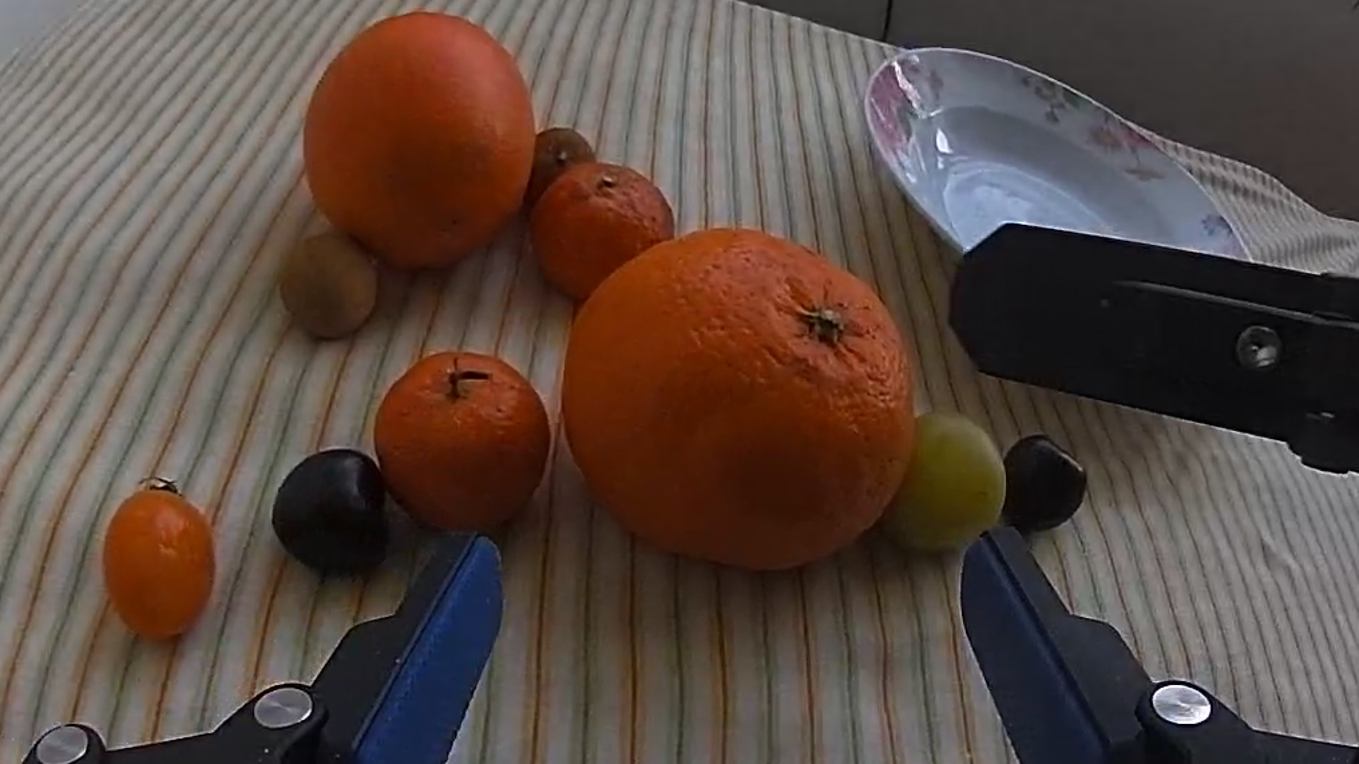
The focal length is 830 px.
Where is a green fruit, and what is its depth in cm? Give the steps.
Position in the image: (953, 486)
Endpoints: (929, 552), (974, 423)
Apparent span = sqrt((974 - 929)**2 + (552 - 423)**2) = 137 px
True span ~ 3.2 cm
Depth = focal length * true span / apparent span = 830 * 3.2 / 137 = 19.4 cm
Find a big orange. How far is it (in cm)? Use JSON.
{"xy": [737, 383], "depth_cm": 14.7}
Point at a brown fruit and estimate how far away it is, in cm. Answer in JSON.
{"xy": [329, 280], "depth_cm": 18.1}
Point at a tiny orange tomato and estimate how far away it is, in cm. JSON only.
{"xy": [158, 546], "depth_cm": 12.2}
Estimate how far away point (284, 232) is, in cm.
20.5
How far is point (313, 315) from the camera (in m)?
0.18
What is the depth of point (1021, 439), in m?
0.21
